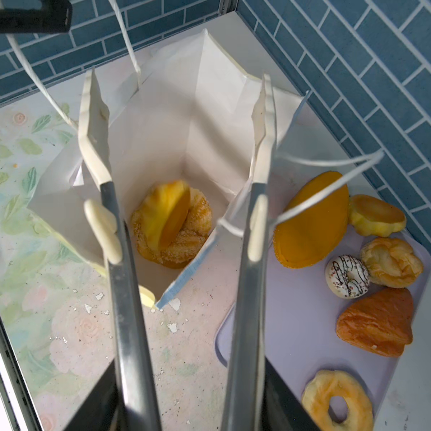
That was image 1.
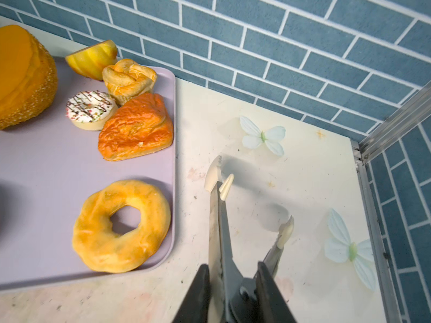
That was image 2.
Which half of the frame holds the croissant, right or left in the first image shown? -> Right
